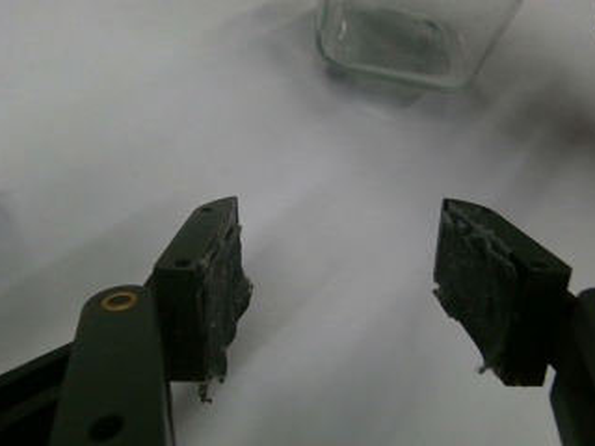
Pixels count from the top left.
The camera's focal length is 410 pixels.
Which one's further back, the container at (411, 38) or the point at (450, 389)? The container at (411, 38) is more distant.
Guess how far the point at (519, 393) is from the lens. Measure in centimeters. The depth is 13.9 centimeters.
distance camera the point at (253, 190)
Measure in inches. That's 5.7 inches.
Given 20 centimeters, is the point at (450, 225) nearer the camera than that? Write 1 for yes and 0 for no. 1
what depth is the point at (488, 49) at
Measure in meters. 0.232 meters, roughly.
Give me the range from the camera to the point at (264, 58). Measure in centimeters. Maybe 17.7 centimeters.
